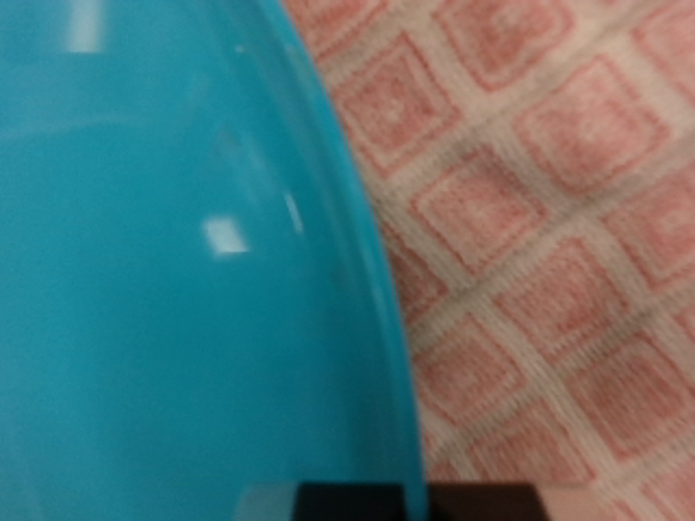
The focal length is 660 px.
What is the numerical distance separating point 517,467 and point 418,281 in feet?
0.13

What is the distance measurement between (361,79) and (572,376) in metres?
0.06

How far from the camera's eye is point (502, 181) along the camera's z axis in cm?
11.2

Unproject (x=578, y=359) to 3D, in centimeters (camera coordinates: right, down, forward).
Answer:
(3.8, 1.8, 11.7)

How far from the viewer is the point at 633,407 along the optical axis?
0.11 metres

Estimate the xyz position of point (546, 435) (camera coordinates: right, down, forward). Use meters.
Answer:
(0.034, 0.032, 0.120)

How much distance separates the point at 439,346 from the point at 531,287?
0.02 metres

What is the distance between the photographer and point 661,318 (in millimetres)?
111

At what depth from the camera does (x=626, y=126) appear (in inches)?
4.12

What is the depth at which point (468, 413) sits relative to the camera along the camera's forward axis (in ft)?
0.40

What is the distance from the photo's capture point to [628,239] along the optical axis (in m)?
0.11

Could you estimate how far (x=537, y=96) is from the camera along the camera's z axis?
0.353ft

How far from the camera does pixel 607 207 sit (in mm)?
110

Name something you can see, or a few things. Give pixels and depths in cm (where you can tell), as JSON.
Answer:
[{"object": "plate", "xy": [153, 261]}, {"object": "cloth", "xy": [544, 239], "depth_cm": 11.3}]

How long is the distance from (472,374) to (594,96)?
2.03 inches

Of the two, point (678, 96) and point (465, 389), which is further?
point (465, 389)
